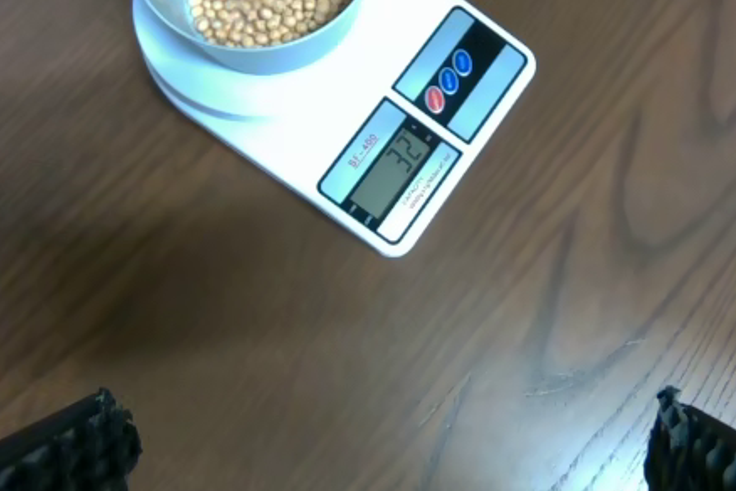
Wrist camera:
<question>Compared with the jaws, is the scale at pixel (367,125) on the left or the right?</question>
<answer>left</answer>
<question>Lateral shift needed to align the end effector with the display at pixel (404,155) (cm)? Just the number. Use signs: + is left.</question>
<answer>-0.5</answer>
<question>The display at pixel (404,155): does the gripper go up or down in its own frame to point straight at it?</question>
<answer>down</answer>
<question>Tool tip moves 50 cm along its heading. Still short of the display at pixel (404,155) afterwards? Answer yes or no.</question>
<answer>no</answer>
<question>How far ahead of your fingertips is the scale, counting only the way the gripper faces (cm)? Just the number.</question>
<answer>23.3</answer>
